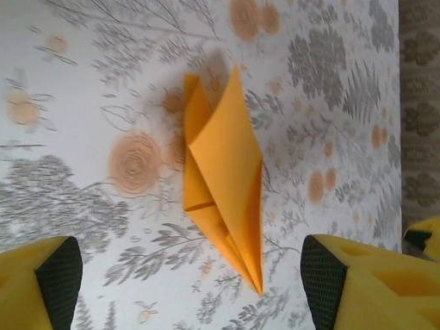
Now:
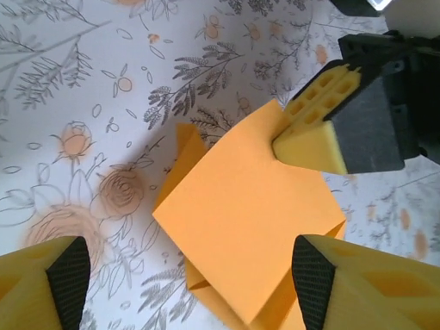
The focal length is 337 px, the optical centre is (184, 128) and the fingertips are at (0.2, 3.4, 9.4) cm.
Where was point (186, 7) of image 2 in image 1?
[268, 61]
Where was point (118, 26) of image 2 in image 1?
[228, 47]
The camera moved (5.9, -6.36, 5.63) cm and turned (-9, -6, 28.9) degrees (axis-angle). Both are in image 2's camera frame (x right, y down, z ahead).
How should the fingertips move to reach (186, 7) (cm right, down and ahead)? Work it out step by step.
Match in image 1: (268, 61)
Lens distortion: small
Corrected for the turn = (268, 61) rotated by (9, 6, -28.9) degrees = (250, -42)
Shift in x = 250 − 186 = 64 px
Pixels from centre = 250 − 184 = 66 px
Depth = (focal length × move right − pixels from centre × move ahead) ÷ shift = (337 × 5.9 − 66 × 5.63) ÷ 64 = (1988.3 − 371.58) ÷ 64 = 1616.72 ÷ 64 = 25.3 cm
Right of the camera = (x − centre x) × depth ÷ focal length = (186 − 184) × 25.3 ÷ 337 = 0.2 cm
Down from the camera = (y − centre y) × depth ÷ focal length = (7 − 128) × 25.3 ÷ 337 = -9.1 cm
From the fingertips = (right, down, depth) − fingertips = (0.2, -9.1, 25.3) − (0.2, 3.4, 9.4) = (0.0, -12.5, 15.9) cm
Would the fingertips close on that exact spot? no
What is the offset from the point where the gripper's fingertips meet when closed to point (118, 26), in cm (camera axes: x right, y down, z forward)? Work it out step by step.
Match in image 1: (228, 47)
Lens distortion: small
Corrected for the turn = (228, 47) rotated by (9, 6, -28.9) degrees = (205, -32)
Shift in x = 205 − 118 = 87 px
Pixels from centre = 205 − 184 = 21 px
Depth = (focal length × move right − pixels from centre × move ahead) ÷ shift = (337 × 5.9 − 21 × 5.63) ÷ 87 = (1988.3 − 118.23) ÷ 87 = 1870.07 ÷ 87 = 21.5 cm
Right of the camera = (x − centre x) × depth ÷ focal length = (118 − 184) × 21.5 ÷ 337 = -4.2 cm
Down from the camera = (y − centre y) × depth ÷ focal length = (26 − 128) × 21.5 ÷ 337 = -6.5 cm
From the fingertips = (right, down, depth) − fingertips = (-4.2, -6.5, 21.5) − (0.2, 3.4, 9.4) = (-4.4, -9.9, 12.1) cm
Would the fingertips close on that exact spot? no
